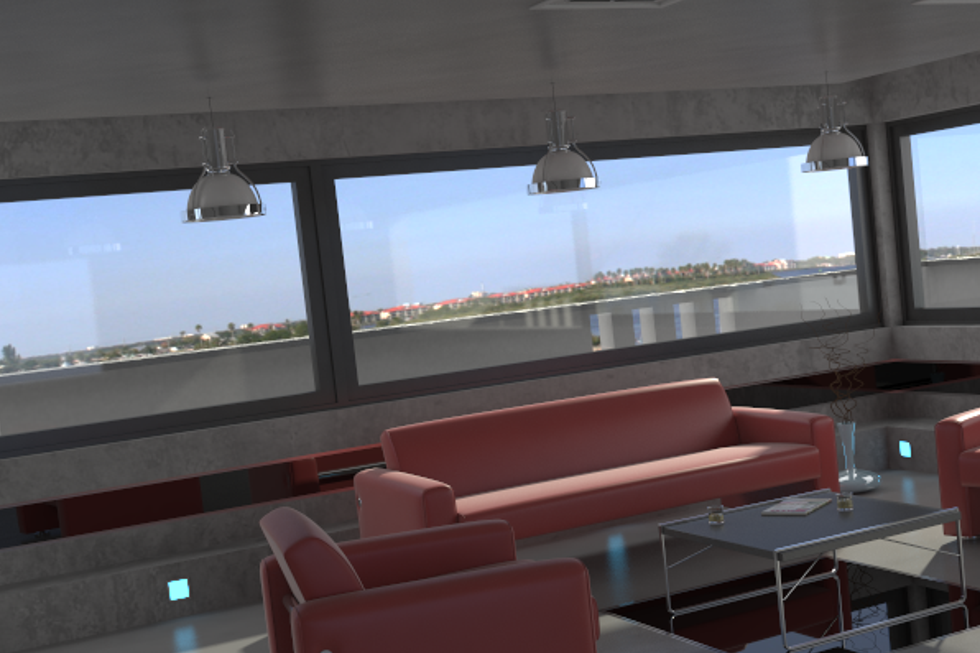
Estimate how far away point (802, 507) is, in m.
7.016
